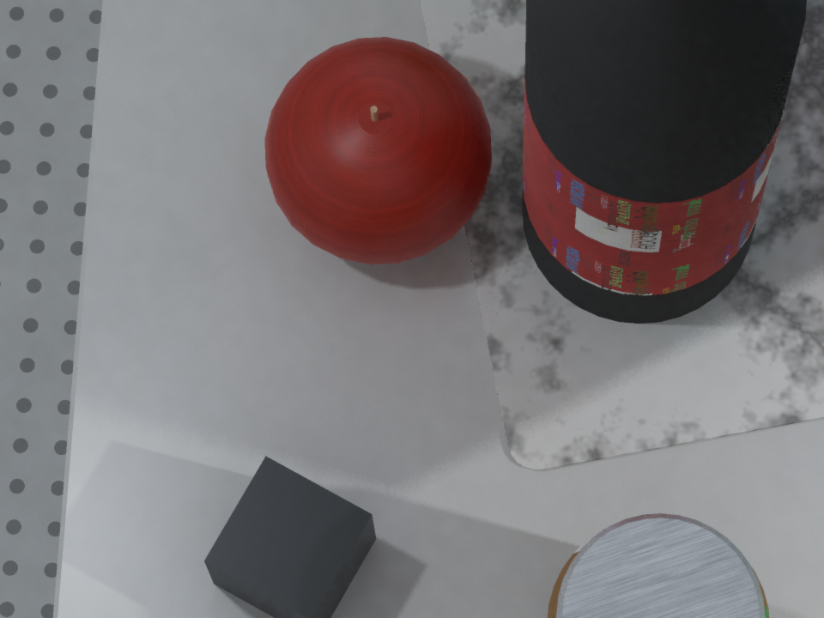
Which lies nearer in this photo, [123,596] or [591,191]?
[591,191]

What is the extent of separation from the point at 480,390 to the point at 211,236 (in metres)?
0.118

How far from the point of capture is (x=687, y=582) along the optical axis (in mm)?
1188

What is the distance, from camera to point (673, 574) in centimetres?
118.9

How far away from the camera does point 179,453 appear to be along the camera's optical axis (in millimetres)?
1320

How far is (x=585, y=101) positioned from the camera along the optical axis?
110.4 cm

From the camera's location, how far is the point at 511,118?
53.09 inches

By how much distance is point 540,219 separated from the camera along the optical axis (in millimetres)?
1270

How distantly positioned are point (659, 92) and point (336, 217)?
21.6 cm

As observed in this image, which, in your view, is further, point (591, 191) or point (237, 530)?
point (237, 530)

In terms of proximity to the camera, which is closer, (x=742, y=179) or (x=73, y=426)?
(x=742, y=179)

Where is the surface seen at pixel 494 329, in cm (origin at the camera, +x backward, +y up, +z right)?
(-132.7, -0.8, 3.1)

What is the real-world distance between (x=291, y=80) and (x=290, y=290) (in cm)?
8.6

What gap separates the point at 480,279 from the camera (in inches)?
52.45

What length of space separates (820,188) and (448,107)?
0.156 m

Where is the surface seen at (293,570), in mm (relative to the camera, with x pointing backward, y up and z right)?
(-1262, -93, -42)

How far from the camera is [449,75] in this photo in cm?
128.7
